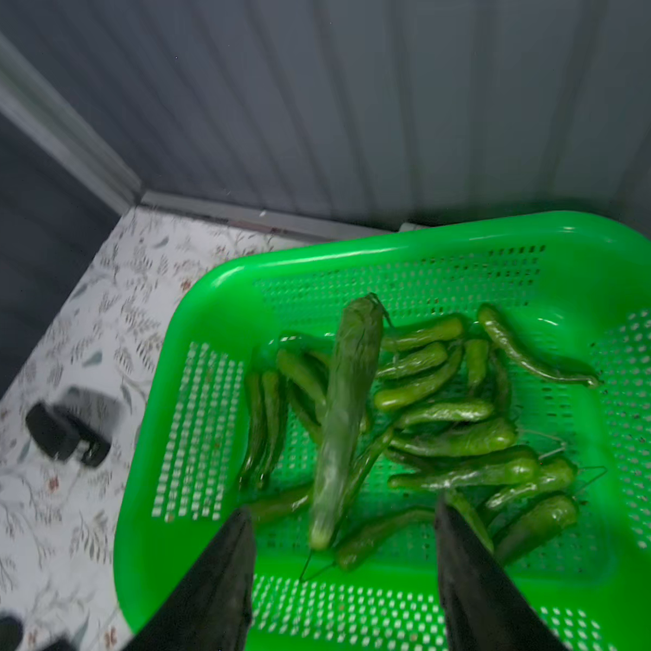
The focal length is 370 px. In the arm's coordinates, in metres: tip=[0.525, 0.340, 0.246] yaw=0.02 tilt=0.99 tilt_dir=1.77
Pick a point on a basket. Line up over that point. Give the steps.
Basket: pixel (408, 239)
Going straight down, the gripper lands at: (424, 533)
Gap right in the image ≈ 0.014 m, ignoring height (the point only appears left of the landing spot because of the viewpoint)
Gap up in the image ≈ 0.191 m
Image right, in the arm's axes = (cos(yaw), sin(yaw)) = (cos(0.02), sin(0.02)) = (1.000, 0.020)
Image up, in the arm's axes = (-sin(yaw), cos(yaw)) = (-0.020, 1.000)
Move = gap right * image right + gap up * image up = 0.014 * (1.000, 0.020) + 0.191 * (-0.020, 1.000) = (0.010, 0.191) m
Target = tip + move = (0.525, 0.340) + (0.010, 0.191) = (0.535, 0.531) m
Distance to move = sqrt(0.010^2 + 0.191^2) = 0.191 m
Already lined up (within 0.02 m)? 0.191 >= 0.02, so no
